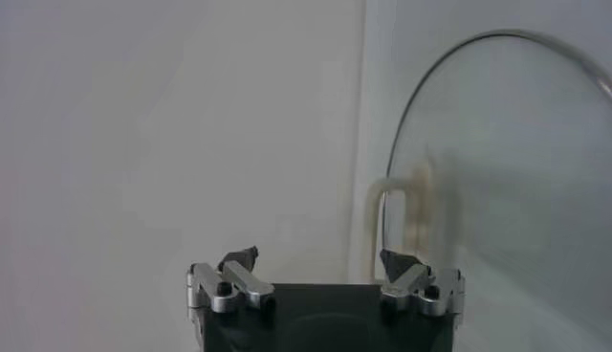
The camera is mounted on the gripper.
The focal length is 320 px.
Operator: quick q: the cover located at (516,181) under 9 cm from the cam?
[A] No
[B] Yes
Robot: [A] No
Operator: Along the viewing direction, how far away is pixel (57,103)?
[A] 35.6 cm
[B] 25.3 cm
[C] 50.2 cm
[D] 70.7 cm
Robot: [C] 50.2 cm
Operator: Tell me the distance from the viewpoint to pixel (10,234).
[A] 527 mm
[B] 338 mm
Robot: [A] 527 mm
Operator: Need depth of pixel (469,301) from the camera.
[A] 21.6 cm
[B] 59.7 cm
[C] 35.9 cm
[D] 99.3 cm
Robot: [A] 21.6 cm
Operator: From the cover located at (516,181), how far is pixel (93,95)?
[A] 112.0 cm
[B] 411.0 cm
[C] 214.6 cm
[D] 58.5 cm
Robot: [D] 58.5 cm
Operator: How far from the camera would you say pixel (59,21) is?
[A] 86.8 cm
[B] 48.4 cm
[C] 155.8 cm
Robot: [B] 48.4 cm
